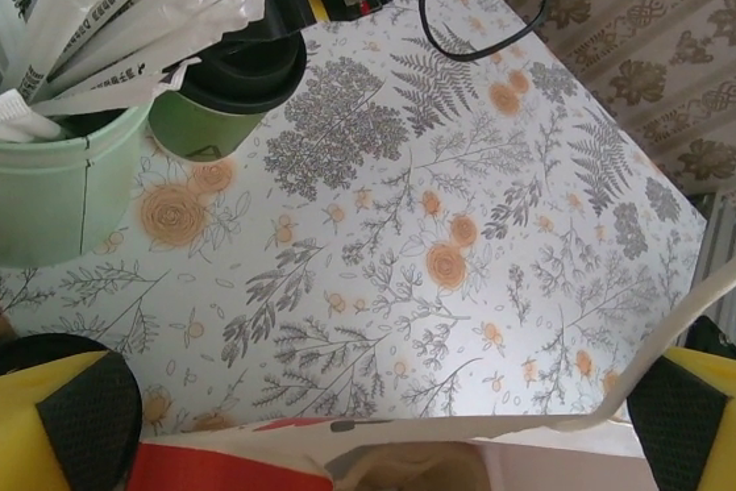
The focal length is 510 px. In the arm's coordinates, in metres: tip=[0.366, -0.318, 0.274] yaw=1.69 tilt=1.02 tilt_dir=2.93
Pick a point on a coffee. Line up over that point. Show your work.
Coffee: pixel (223, 96)
Where the gripper would land: (177, 430)
Error right in the picture ≈ -0.017 m (measured in the arm's xy plane; from this camera angle, the point appears right of the landing spot)
Error up in the picture ≈ 0.155 m
Picture right, in the arm's axes = (cos(yaw), sin(yaw)) = (cos(1.69), sin(1.69)) = (-0.119, 0.993)
Picture up, in the arm's axes = (-sin(yaw), cos(yaw)) = (-0.993, -0.119)
Move = error right × picture right + error up × picture up = -0.017 × (-0.119, 0.993) + 0.155 × (-0.993, -0.119) = (-0.152, -0.035) m
Target = tip + move = (0.366, -0.318) + (-0.152, -0.035) = (0.214, -0.353) m
Length of the move = √((-0.152)² + (-0.035)²) = 0.156 m
Lined up before moving (within 0.02 m)? 0.156 ≥ 0.02, so no
